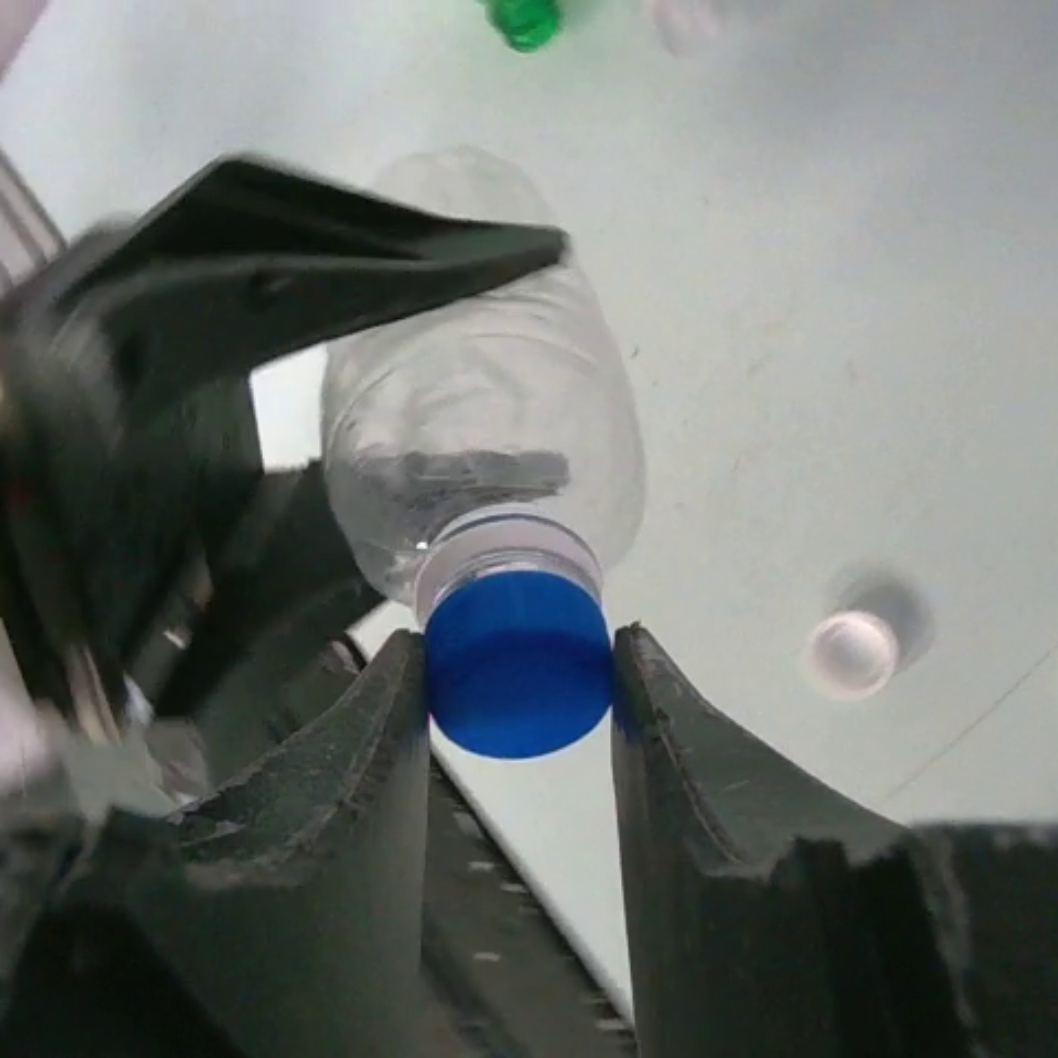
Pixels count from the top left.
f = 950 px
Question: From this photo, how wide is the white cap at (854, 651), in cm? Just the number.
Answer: 3.5

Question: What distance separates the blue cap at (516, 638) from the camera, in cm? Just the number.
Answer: 13.4

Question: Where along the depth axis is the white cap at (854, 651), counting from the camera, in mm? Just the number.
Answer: 354

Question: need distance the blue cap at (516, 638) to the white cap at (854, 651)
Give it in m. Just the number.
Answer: 0.253

